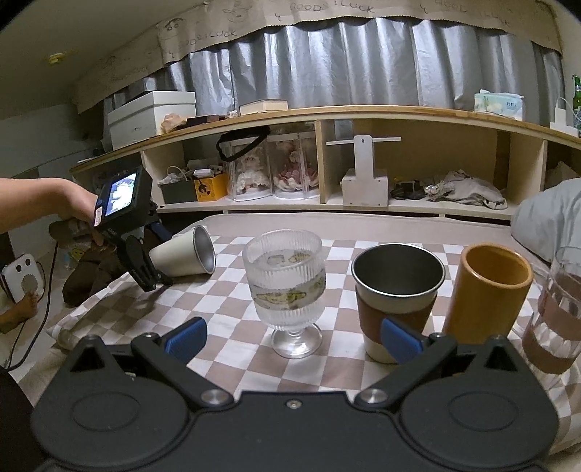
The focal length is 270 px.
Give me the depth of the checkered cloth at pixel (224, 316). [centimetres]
34.0 centimetres
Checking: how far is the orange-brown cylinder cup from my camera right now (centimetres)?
16.3 centimetres
